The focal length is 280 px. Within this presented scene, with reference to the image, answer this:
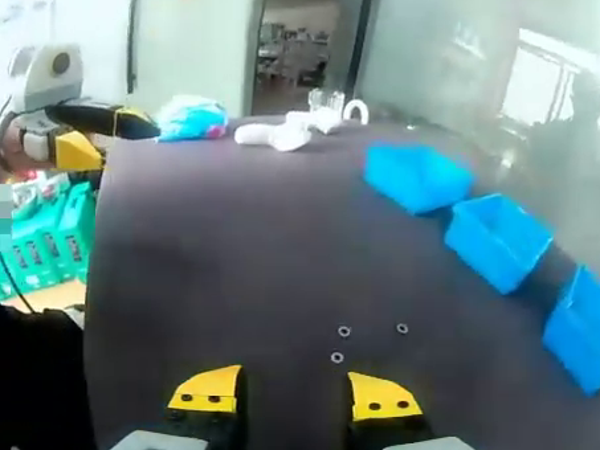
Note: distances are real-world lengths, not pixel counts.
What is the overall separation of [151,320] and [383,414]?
0.599 ft

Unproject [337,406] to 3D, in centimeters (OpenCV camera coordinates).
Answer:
(2.4, 11.7, 15.3)

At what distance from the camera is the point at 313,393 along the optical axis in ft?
0.524

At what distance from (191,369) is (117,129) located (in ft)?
0.682

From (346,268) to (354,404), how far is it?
19.1cm

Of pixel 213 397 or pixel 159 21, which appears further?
pixel 159 21

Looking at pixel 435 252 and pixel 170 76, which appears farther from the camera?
pixel 170 76

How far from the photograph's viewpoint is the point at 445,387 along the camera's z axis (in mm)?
166

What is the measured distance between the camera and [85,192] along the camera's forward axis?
106.1cm

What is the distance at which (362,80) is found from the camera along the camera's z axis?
79.8 cm

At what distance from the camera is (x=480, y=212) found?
1.098 ft

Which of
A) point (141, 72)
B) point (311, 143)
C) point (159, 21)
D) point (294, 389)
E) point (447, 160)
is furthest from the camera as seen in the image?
point (141, 72)

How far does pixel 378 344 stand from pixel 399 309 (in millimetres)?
46

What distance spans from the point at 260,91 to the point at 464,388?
1813 mm

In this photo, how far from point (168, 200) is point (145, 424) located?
258mm

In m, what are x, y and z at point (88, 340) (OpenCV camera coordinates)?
(-0.163, 0.086, 0.156)

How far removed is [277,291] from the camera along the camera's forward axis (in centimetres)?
22.9

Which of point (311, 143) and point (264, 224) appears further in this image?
point (311, 143)

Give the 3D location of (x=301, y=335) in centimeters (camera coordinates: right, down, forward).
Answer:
(0.1, 8.2, 19.7)

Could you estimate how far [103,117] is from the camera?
208mm

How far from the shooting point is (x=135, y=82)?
1.263 m

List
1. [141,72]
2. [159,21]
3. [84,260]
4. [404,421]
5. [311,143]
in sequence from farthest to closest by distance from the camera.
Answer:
[141,72]
[159,21]
[84,260]
[311,143]
[404,421]

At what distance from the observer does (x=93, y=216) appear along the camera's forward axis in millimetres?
1119
